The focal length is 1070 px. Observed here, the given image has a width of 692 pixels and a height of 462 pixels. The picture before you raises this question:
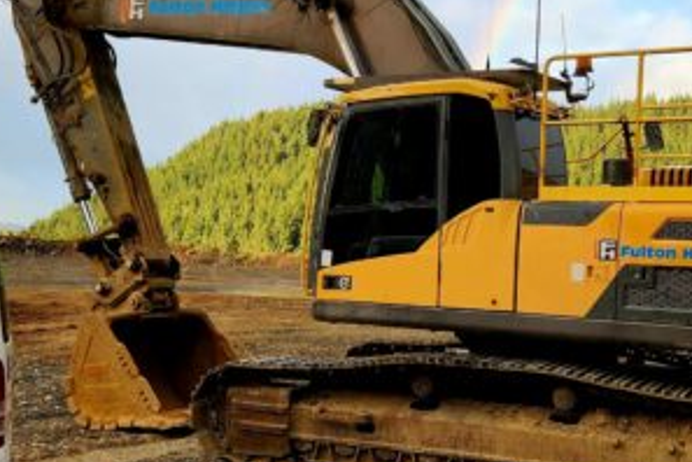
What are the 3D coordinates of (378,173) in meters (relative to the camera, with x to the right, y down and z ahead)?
(0.27, -0.47, 8.76)

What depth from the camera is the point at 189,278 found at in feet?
118

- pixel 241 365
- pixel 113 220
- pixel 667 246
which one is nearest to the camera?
pixel 667 246

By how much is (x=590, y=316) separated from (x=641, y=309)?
0.37 m

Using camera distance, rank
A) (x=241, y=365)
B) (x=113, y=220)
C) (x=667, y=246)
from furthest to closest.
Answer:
1. (x=113, y=220)
2. (x=241, y=365)
3. (x=667, y=246)

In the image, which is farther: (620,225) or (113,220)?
(113,220)

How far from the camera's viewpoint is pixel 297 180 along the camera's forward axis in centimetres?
4533

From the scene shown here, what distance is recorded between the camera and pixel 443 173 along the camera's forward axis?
839cm

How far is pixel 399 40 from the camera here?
9.65 m

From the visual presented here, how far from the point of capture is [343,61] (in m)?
10.1

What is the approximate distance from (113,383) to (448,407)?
373cm

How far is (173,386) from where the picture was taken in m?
11.5

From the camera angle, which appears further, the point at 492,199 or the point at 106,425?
the point at 106,425

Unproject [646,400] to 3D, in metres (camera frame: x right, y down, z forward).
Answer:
(2.19, 1.23, 7.91)

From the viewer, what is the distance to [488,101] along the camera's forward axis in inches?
326

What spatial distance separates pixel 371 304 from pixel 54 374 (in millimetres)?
7152

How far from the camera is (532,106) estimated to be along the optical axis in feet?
27.3

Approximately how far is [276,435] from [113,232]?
3698 millimetres

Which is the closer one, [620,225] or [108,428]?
[620,225]

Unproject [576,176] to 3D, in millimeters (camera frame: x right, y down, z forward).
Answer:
(2018, -483, 9386)

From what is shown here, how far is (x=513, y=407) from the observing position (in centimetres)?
831

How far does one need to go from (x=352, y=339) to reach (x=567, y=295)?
1193cm

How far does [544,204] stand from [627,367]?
152 cm
